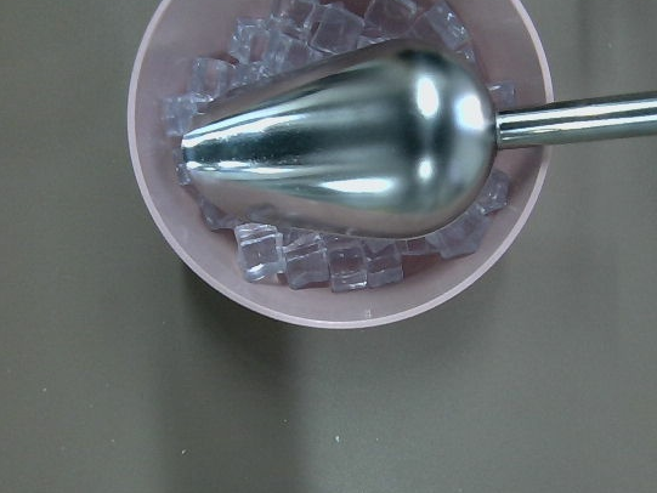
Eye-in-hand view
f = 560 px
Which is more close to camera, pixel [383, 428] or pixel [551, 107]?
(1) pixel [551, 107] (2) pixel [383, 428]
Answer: (1)
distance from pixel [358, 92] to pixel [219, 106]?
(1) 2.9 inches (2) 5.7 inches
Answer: (1)
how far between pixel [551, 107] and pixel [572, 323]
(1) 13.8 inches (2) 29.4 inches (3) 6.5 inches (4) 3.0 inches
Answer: (3)
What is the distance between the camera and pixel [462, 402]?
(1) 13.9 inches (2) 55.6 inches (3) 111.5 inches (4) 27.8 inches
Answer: (1)
